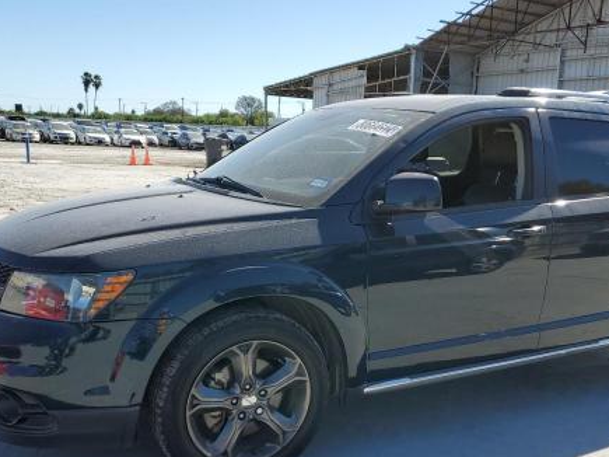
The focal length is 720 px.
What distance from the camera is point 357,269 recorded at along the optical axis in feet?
11.0

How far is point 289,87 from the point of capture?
5168 centimetres

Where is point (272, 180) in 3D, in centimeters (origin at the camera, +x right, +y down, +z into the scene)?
(-17, -26, 387)

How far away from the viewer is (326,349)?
133 inches

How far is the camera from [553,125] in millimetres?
4067

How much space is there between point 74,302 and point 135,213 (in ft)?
2.14

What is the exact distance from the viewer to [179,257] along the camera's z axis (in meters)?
3.01

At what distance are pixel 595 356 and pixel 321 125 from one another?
2784 millimetres

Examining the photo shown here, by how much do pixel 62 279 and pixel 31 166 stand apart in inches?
834

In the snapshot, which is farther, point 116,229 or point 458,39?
point 458,39

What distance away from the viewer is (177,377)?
2.98 metres

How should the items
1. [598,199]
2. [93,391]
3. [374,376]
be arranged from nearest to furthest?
[93,391] → [374,376] → [598,199]

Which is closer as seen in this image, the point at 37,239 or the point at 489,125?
the point at 37,239

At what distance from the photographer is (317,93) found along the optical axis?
150 ft

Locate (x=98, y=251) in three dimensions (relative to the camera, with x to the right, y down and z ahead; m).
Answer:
(-0.83, 0.10, 2.95)

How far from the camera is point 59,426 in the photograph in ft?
9.50

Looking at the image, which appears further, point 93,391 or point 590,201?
point 590,201

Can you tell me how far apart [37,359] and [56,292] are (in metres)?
0.27

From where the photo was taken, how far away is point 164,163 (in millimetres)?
30251

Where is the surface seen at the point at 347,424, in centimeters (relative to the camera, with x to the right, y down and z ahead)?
(24, 108, 390)

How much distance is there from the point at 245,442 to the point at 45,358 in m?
0.98

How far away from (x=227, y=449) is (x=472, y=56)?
3403cm

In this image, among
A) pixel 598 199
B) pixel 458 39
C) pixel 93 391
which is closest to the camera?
pixel 93 391
